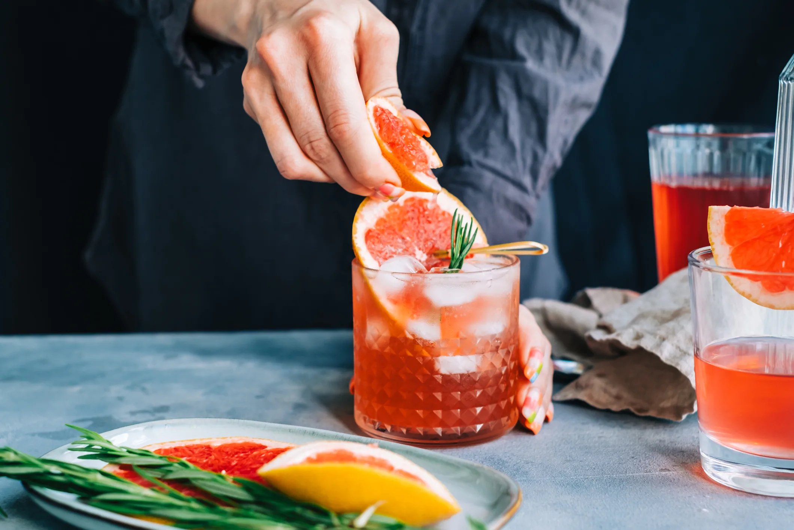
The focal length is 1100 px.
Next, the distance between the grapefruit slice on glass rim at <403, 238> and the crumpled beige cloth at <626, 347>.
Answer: It comes to 0.138m.
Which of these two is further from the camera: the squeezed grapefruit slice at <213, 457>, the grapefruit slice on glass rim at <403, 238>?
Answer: The grapefruit slice on glass rim sits farther back.
